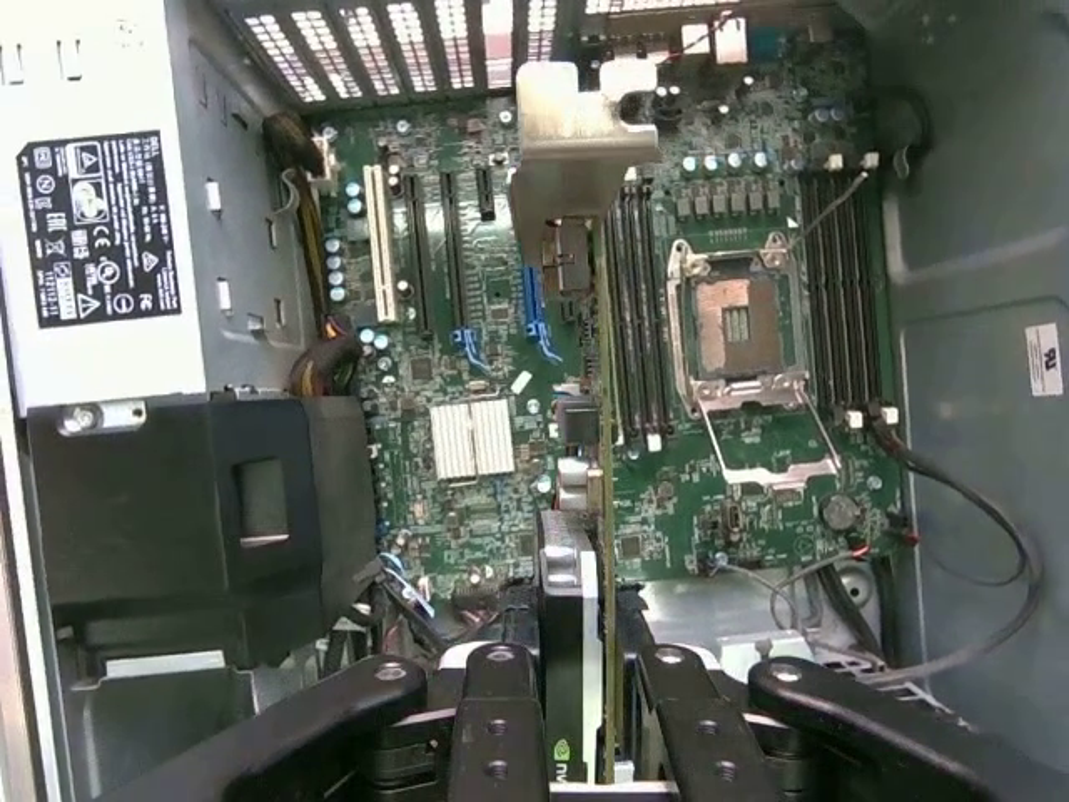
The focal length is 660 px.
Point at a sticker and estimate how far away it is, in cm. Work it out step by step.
Position in the image: (94, 192)
Opposite edges: (89, 139), (108, 321)
Apparent size = sqrt((108 - 89)^2 + (321 - 139)^2) = 183 px
Real size ≈ 6.3 cm
Depth = focal length * real size / apparent size = 660 * 6.3 / 183 = 22.7 cm
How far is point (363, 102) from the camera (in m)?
0.366
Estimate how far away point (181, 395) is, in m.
0.230
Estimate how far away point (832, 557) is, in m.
0.367
